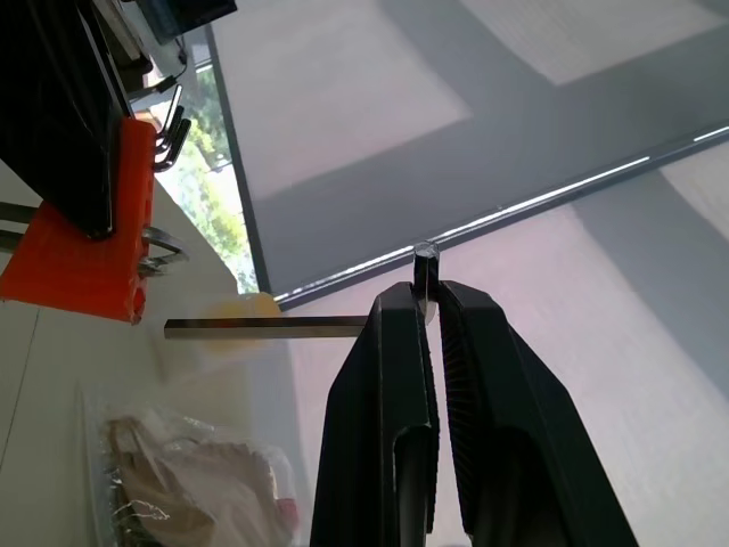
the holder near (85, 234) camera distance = 9.9 centimeters.
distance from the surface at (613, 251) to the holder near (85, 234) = 87.4 centimeters.
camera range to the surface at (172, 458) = 39.7 centimeters.
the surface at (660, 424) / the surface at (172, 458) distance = 66.0 centimeters.
